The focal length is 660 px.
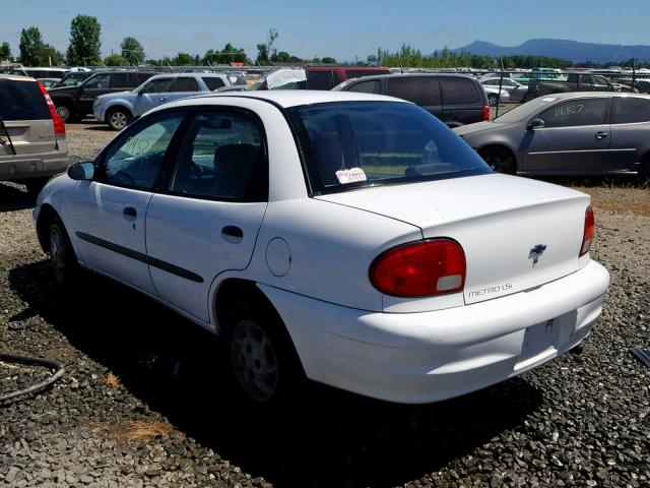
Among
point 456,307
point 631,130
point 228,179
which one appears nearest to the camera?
point 456,307

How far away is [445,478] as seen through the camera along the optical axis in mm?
2967

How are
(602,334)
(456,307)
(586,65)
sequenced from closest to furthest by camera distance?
(456,307) → (602,334) → (586,65)

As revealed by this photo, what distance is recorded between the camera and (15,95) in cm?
855

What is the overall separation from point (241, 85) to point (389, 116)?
17.4 metres

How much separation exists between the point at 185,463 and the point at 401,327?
125 cm

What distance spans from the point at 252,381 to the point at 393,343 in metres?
1.08

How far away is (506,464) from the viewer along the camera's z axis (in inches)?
121

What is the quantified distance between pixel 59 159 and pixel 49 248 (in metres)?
3.63

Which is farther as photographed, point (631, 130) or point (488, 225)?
point (631, 130)

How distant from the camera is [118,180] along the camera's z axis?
179 inches

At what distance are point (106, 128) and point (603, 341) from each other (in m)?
19.4

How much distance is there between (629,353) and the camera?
14.1ft

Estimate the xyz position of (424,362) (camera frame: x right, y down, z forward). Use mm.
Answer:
(408, 488, 2715)

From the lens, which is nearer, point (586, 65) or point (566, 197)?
point (566, 197)

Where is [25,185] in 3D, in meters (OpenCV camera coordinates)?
(-4.78, -0.93, 10.53)

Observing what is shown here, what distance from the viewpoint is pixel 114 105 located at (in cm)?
2031

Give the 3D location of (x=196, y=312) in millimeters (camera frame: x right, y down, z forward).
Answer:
(-735, 392, 3768)

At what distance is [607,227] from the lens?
317 inches

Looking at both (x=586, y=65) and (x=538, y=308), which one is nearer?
(x=538, y=308)

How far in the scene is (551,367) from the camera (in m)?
4.03

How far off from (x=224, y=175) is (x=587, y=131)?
910 cm

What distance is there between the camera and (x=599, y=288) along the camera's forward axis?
3.37 metres
